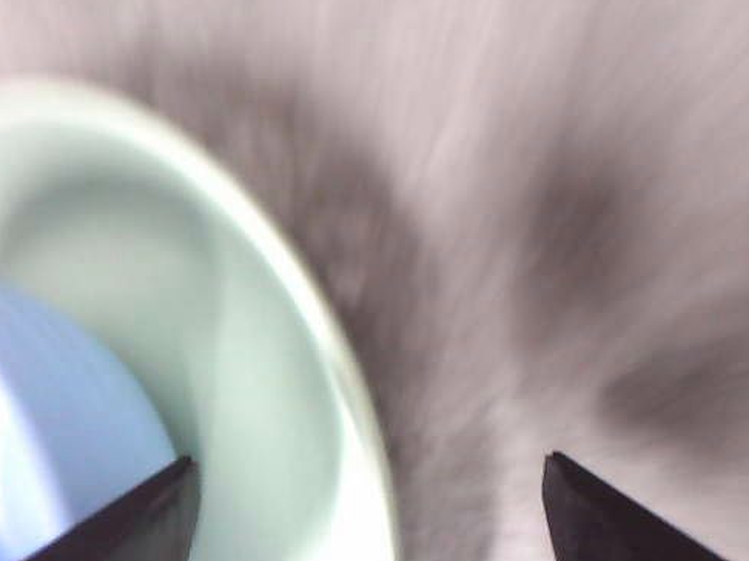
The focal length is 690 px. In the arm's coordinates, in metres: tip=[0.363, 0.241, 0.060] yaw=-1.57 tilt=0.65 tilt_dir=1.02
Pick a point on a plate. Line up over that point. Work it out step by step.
Plate: at (45, 188)
Going straight down, the gripper lands at: (444, 446)
Error right in the image ≈ -0.103 m
Error up in the image ≈ 0.057 m
Image right, in the arm's axes = (cos(yaw), sin(yaw)) = (cos(-1.57), sin(-1.57)) = (0.001, -1.000)
Image up, in the arm's axes = (-sin(yaw), cos(yaw)) = (1.000, 0.001)
Move = error right · image right + error up · image up = -0.103 · (0.001, -1.000) + 0.057 · (1.000, 0.001) = (0.057, 0.103) m
New position = tip + move = (0.363, 0.241) + (0.057, 0.103) = (0.420, 0.344) m
Length of the move = √(0.057² + 0.103²) = 0.118 m
Lined up before the move (within 0.02 m)? 0.118 ≥ 0.02, so no
